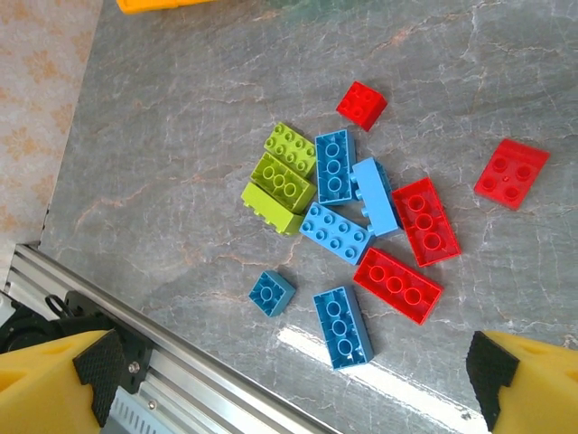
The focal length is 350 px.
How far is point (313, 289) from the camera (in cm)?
33.6
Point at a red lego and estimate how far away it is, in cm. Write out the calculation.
Pixel: (515, 166)
Endpoints: (494, 200), (526, 146)
Size in pixels = sqrt((526 - 494)**2 + (200 - 146)**2) = 63 px
Physical size ~ 4.5 cm
Depth = focal length * physical size / size in pixels = 350 * 4.5 / 63 = 25.0 cm
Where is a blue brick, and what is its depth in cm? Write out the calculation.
Pixel: (344, 329)
Endpoints: (332, 289), (354, 364)
Size in pixels = sqrt((354 - 332)**2 + (364 - 289)**2) = 78 px
Physical size ~ 6.4 cm
Depth = focal length * physical size / size in pixels = 350 * 6.4 / 78 = 28.7 cm
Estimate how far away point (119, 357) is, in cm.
9.4
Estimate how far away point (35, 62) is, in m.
0.615
